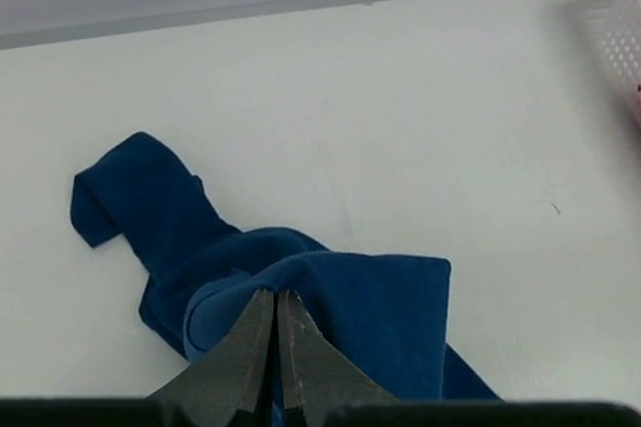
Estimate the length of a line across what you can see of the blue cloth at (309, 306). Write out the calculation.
True size ≈ 39.1 cm
Opposite edges: (72, 206), (482, 379)
Apparent size = sqrt((482 - 72)^2 + (379 - 206)^2) = 445 px
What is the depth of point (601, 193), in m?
0.562
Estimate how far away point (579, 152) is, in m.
0.579
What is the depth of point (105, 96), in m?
0.551
